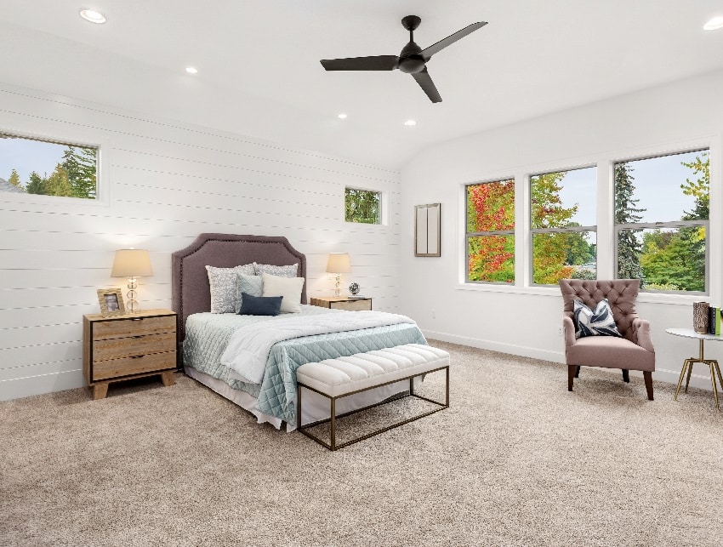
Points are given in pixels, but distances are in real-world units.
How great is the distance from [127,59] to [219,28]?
43.1 inches

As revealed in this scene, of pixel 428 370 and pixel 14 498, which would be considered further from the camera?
pixel 428 370

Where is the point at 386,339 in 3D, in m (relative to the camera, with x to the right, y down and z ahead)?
(0.21, 0.55, 3.50)

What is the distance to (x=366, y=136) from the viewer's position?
5742 millimetres

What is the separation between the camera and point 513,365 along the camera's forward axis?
474cm

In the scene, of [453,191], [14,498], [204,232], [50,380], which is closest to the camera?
[14,498]

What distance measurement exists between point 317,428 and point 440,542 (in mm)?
1378

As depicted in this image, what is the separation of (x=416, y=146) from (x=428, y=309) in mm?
2394

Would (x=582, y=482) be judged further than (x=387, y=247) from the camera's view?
No

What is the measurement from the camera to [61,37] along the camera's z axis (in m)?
3.37

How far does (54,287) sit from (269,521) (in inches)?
126

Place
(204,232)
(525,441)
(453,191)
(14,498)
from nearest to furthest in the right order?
1. (14,498)
2. (525,441)
3. (204,232)
4. (453,191)

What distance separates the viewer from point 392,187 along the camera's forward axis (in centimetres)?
665

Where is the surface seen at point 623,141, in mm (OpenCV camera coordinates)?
(2722, -1367, 4414)

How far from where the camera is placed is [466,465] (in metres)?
2.42

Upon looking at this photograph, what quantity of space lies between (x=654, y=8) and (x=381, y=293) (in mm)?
4507

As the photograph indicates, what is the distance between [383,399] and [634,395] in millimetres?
2201

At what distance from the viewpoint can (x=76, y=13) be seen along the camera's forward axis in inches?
119

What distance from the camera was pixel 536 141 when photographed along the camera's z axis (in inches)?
201

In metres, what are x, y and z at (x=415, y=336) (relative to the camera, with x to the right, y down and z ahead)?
(0.48, 0.56, 3.77)

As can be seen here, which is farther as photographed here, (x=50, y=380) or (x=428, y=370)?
(x=50, y=380)

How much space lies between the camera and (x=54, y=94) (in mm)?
3818

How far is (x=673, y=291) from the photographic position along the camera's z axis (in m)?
4.26
